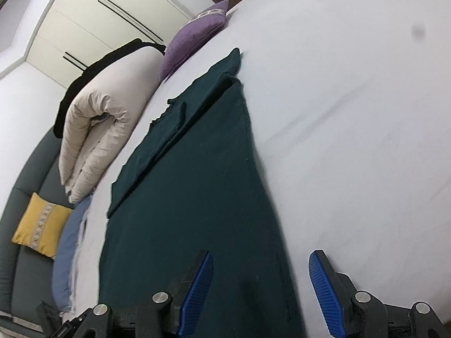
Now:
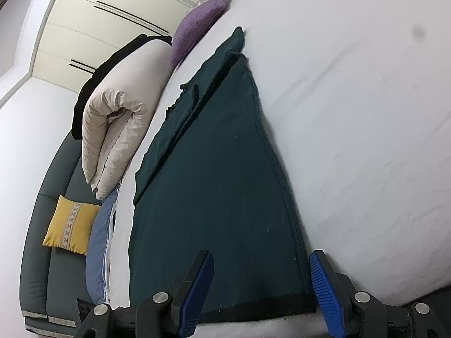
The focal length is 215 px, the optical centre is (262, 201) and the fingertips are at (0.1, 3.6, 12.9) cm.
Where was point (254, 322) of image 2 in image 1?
out of view
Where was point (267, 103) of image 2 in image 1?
[260, 138]
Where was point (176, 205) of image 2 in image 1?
[154, 224]
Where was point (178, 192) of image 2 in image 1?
[157, 211]
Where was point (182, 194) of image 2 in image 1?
[161, 213]
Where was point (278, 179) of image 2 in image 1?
[269, 225]
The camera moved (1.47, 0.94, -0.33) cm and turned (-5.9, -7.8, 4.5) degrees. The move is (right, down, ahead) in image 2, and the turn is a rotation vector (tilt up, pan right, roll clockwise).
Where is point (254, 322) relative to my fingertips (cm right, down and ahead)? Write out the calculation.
Match in image 1: out of view, so can't triangulate
Depth ≈ 14.3 cm
Right of the camera ≈ -0.6 cm
Down from the camera ≈ 9.1 cm
From the fingertips = (right, down, depth) − fingertips = (-0.6, 9.1, 14.3) − (0.1, 3.6, 12.9) = (-0.7, 5.5, 1.4) cm
Between the fingers? no
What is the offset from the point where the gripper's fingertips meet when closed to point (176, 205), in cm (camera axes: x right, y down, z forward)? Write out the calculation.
Match in image 1: (154, 224)
Lens distortion: too large to triangulate
Depth ≈ 28.0 cm
Right of the camera ≈ -11.9 cm
Down from the camera ≈ 0.6 cm
From the fingertips = (right, down, depth) − fingertips = (-11.9, 0.6, 28.0) − (0.1, 3.6, 12.9) = (-12.0, -3.0, 15.1) cm
Between the fingers? no
